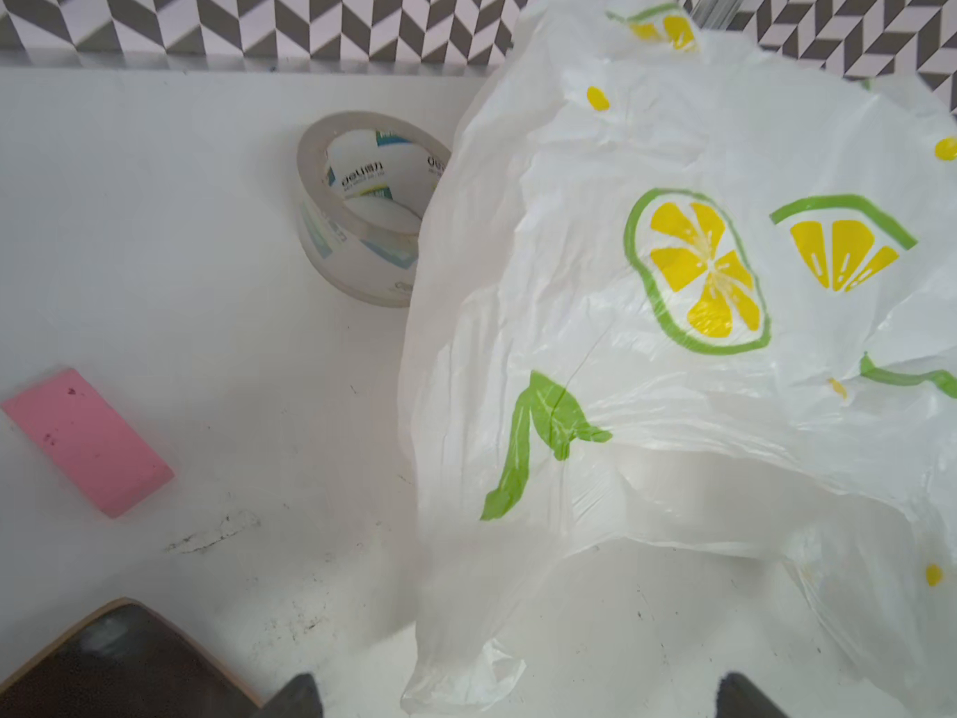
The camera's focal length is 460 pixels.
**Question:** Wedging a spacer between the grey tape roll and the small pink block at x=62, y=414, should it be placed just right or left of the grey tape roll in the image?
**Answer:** left

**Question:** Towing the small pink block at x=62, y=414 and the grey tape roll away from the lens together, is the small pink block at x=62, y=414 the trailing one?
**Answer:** yes

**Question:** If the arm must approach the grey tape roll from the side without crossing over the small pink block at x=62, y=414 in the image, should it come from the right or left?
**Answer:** right

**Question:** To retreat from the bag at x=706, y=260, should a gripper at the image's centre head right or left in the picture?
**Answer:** left

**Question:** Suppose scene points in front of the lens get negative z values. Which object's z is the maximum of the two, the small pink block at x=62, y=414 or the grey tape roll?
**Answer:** the small pink block

